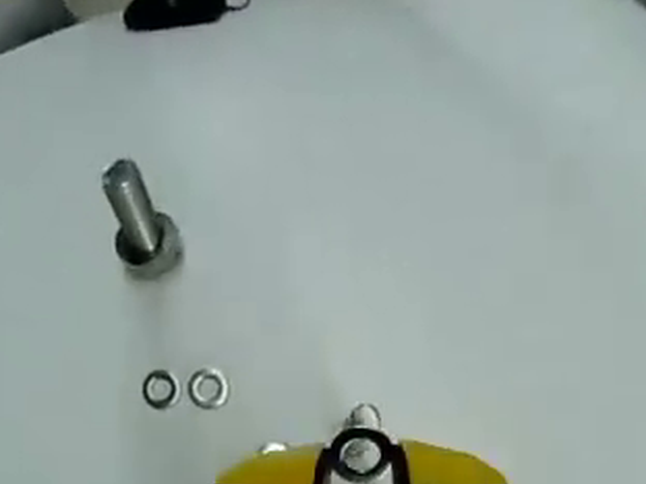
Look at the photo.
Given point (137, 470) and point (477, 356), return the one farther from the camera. Point (477, 356)
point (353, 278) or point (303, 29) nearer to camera Point (353, 278)
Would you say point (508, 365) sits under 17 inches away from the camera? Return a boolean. True
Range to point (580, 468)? Approximately 6.7 inches
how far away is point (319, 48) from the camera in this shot Approximately 14.7 inches
